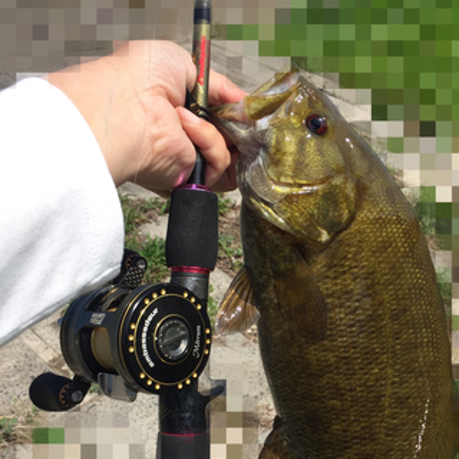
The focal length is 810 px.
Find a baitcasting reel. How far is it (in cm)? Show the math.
Location: (131, 339)
Edge pixels: (30, 395), (205, 297)
Size in pixels = sqrt((205 - 30)^2 + (395 - 297)^2) = 201 px
Real size: about 9.5 cm
Depth = focal length * real size / size in pixels = 810 * 9.5 / 201 = 38.3 cm
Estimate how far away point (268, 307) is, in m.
0.415
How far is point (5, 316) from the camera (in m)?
0.333
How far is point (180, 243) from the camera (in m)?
0.412
